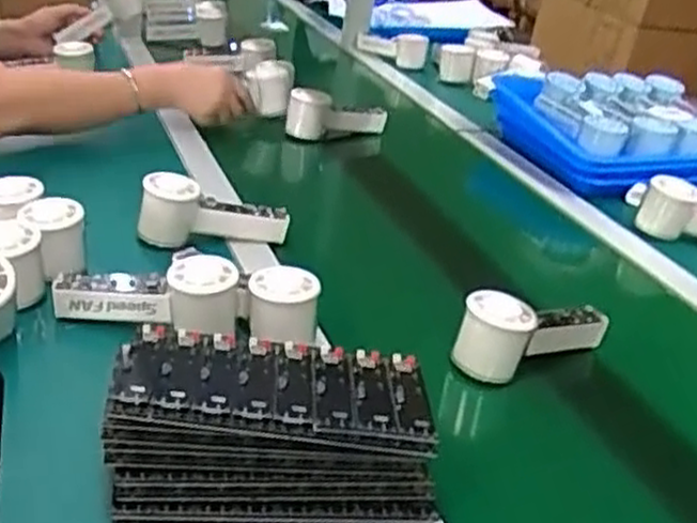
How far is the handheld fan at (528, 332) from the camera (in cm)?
70.5
